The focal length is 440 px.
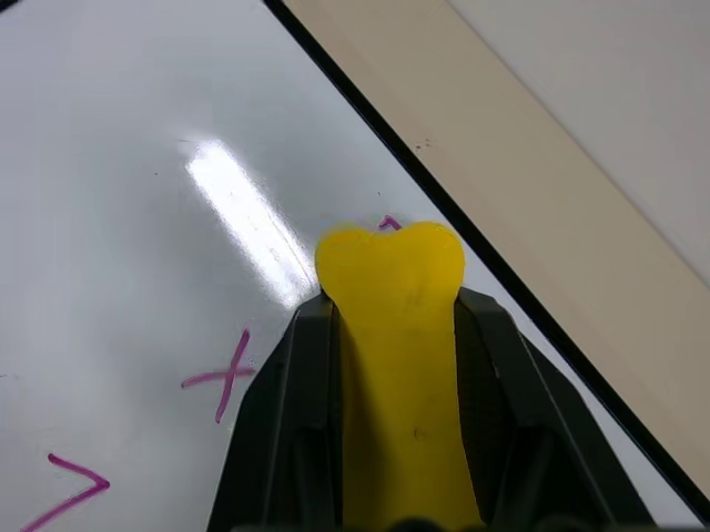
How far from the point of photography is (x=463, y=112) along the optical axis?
0.422 feet

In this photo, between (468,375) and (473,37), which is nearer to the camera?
(468,375)

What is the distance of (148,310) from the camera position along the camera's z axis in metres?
0.12

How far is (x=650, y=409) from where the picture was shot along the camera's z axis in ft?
0.36

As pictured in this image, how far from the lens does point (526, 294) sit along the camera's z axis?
0.12 m

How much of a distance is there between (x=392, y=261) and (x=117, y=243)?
77 millimetres

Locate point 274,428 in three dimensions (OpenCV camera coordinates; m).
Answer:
(-0.011, 0.024, 0.063)

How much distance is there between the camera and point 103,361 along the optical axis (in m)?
0.11

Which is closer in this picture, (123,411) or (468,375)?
(468,375)

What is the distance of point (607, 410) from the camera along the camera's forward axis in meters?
0.11

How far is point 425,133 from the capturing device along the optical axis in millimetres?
126

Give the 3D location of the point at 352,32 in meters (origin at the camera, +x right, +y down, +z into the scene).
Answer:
(0.001, -0.069, 0.130)

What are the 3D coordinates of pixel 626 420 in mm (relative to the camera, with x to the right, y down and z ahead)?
(71, 40, 111)

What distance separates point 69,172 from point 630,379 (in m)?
0.16

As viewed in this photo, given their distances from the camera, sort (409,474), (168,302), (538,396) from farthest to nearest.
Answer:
(168,302), (409,474), (538,396)

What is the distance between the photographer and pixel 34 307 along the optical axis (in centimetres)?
11.6

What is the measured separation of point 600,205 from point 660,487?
75mm

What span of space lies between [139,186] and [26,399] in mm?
63

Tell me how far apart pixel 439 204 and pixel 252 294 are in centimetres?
5.7

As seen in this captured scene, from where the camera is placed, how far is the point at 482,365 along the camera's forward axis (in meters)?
0.07

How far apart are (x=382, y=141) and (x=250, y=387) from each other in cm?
8.1

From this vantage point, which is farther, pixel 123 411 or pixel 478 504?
pixel 123 411

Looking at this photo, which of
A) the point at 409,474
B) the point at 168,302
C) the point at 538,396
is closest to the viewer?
the point at 538,396
